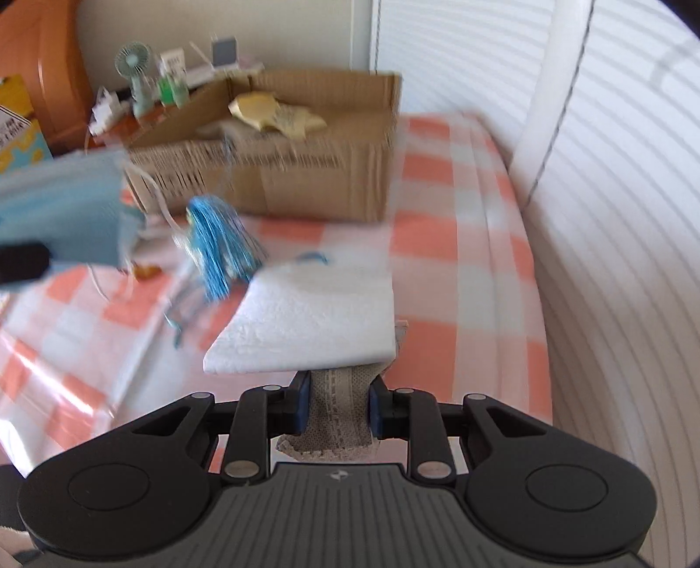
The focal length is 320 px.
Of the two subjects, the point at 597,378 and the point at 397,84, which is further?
the point at 397,84

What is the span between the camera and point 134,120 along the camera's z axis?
0.619 metres

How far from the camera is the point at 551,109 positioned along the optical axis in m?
0.244

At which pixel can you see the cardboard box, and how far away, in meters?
(315, 166), 0.226 meters

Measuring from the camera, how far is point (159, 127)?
0.918 feet

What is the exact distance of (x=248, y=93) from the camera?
39.5 centimetres

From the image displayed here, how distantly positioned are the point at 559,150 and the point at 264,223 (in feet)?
1.027

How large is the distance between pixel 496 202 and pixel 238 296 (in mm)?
261

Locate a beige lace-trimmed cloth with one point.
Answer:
(339, 420)

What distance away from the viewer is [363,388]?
0.413 feet

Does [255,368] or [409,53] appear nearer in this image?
[255,368]

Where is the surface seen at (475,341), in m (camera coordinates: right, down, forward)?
(0.091, 0.028, 0.202)

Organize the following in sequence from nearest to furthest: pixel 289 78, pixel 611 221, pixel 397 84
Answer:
1. pixel 611 221
2. pixel 397 84
3. pixel 289 78

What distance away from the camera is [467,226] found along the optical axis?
269 mm

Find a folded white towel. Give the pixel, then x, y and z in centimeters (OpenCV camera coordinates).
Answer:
(306, 323), at (-1.5, 1.1, 15.3)

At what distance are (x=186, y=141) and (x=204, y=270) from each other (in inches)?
8.61

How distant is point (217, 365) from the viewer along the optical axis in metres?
0.132

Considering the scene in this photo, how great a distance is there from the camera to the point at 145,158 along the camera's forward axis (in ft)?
0.756

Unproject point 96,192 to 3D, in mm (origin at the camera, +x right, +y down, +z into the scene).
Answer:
(-102, -45, 103)

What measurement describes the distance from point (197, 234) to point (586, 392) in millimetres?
416
